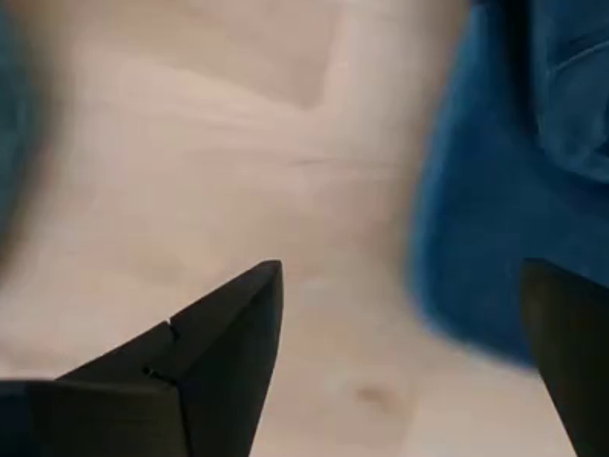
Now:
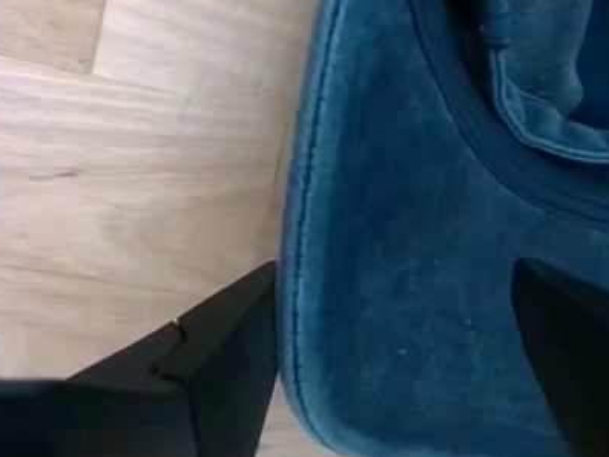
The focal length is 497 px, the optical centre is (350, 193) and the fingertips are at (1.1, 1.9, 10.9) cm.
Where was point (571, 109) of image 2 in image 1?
[598, 145]
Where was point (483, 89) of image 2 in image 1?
[532, 135]
